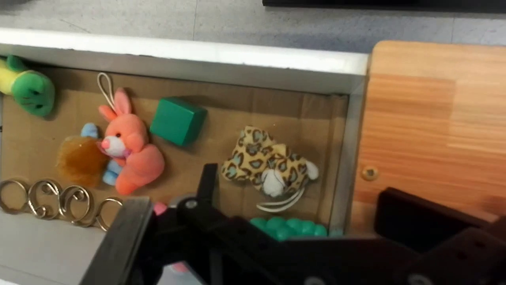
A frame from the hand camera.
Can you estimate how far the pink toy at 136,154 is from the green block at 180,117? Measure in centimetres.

I'd say 5.1 centimetres.

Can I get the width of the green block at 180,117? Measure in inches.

That'd be about 1.5 inches.

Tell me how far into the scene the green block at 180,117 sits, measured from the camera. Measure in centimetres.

The green block at 180,117 sits about 23.1 centimetres away.

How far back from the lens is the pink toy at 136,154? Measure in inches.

Roughly 9.6 inches from the viewpoint.

